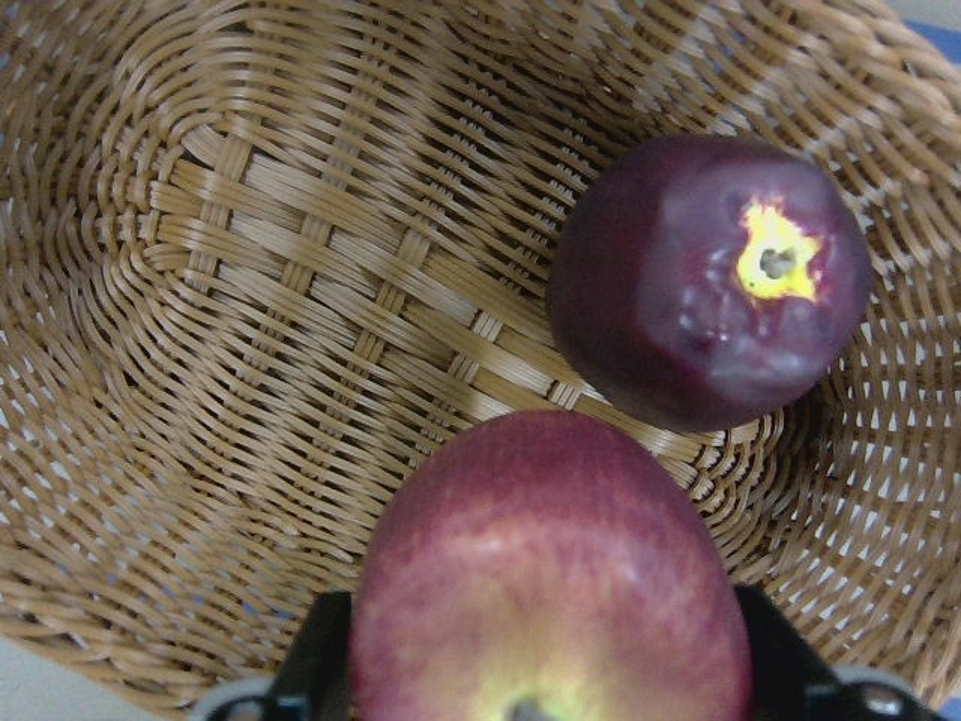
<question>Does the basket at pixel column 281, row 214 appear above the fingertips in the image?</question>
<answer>Yes.</answer>
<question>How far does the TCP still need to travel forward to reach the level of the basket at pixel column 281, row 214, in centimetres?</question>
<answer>About 7.2 centimetres.</answer>
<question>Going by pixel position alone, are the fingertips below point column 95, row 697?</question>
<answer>No.</answer>
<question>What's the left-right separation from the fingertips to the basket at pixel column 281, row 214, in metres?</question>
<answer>I'd say 0.076 metres to the left.</answer>
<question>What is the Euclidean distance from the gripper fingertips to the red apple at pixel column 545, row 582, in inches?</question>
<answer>About 1.9 inches straight-line.</answer>
